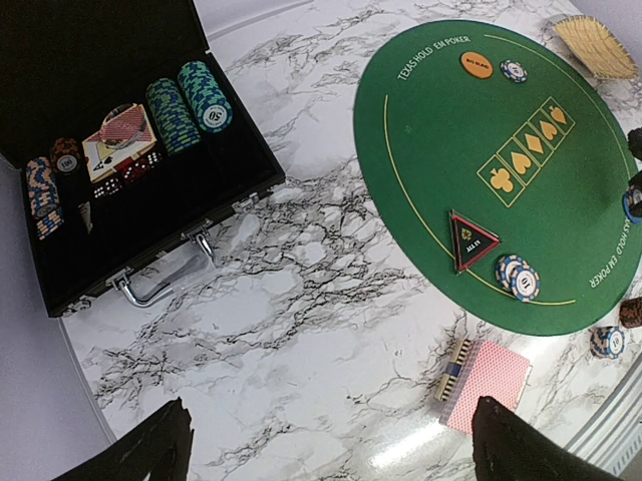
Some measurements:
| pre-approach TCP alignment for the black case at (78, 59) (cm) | 27 left, 16 up |
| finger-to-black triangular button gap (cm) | 30 |
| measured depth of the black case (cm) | 26 |
